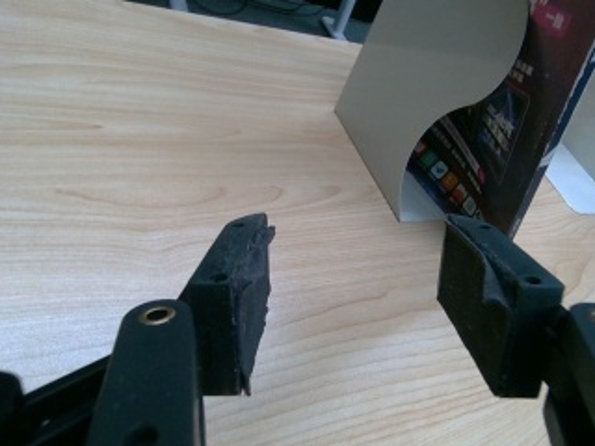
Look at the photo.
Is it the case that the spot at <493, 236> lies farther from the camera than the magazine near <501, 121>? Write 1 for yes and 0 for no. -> 0
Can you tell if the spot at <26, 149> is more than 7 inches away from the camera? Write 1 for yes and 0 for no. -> 1
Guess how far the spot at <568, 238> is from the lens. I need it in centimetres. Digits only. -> 38.2
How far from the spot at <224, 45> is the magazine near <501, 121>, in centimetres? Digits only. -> 26.9
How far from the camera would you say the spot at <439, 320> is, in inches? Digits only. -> 10.6
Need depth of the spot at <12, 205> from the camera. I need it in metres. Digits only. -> 0.227
